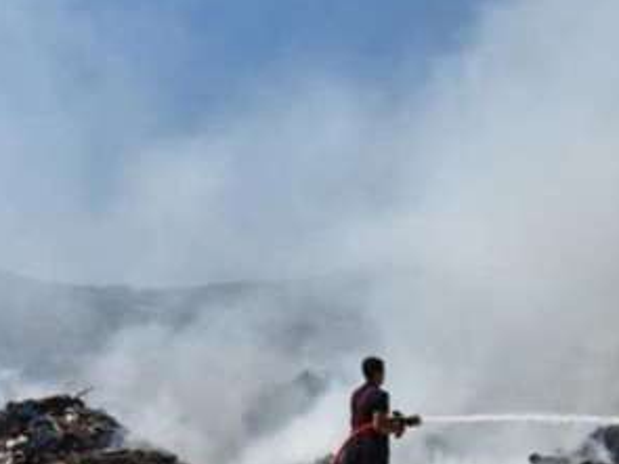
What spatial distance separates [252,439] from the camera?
1942 cm

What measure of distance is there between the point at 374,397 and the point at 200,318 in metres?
15.7

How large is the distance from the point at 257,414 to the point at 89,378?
4701mm

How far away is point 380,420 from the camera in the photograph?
1169cm

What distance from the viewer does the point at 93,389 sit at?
21.7 meters

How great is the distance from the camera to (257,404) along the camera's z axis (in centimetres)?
2052

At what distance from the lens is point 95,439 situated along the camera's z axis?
16621mm

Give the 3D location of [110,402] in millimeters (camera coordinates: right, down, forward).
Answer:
(-3159, 2704, 21765)

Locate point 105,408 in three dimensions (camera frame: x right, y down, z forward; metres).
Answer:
(-3.15, 2.73, 21.23)

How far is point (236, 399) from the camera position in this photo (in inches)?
822

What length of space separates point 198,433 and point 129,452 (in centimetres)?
419

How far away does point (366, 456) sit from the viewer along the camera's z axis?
38.1 ft

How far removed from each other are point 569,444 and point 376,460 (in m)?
7.23

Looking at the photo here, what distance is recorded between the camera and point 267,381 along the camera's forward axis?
74.1 ft

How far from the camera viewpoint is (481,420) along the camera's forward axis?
1956cm

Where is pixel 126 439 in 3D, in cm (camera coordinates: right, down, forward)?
(-228, 260, 1715)
